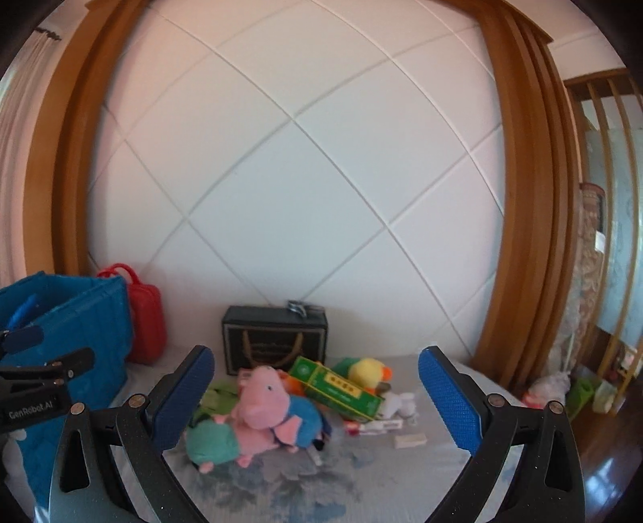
What is the direct line distance between the red case @ column 147, row 318 and the teal plush @ column 211, row 441 in centimetres? A rough figure will do. Write numbers in words. Answer: Forty-one centimetres.
Between the teal plush @ column 211, row 441 and the red case @ column 147, row 318, how much farther out is the latter in centimetres? A rough figure will do. Write numbers in words. Answer: Twenty-three centimetres.
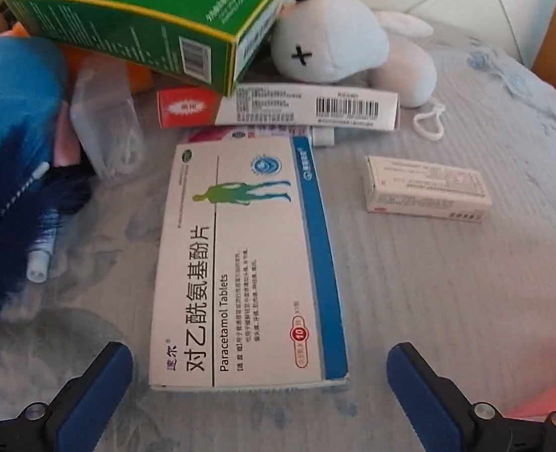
What is the direct line distance between the flat white-and-blue medicine box @ column 245, row 263 and the green carton @ column 145, row 15 in centimetres? A rough figure will do. Write numbers in words. Answer: Eleven centimetres.
Between the green carton @ column 145, row 15 and the spot at pixel column 243, row 49, how much farther out is the latter in centimetres? A rough figure will do. Write numbers in words. Answer: Two centimetres.
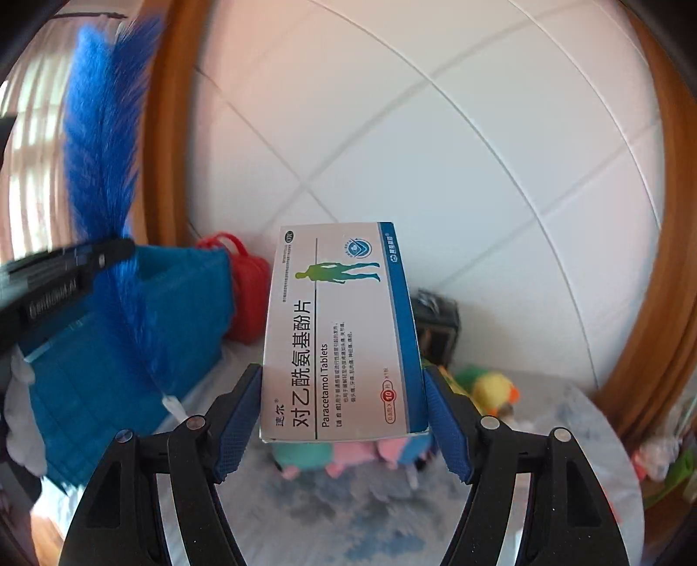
What is the direct line distance between the spot at pixel column 404, row 240 and the spot at pixel column 549, row 230 in centimetres? A rough figure will do. Write numbers in words. Answer: Thirty-nine centimetres.
Between the pale patterned table @ column 349, row 514 and the bin @ column 190, row 312, how much farther out is the latter in centimetres? A rough figure will do. Write numbers in words. Answer: Twelve centimetres.
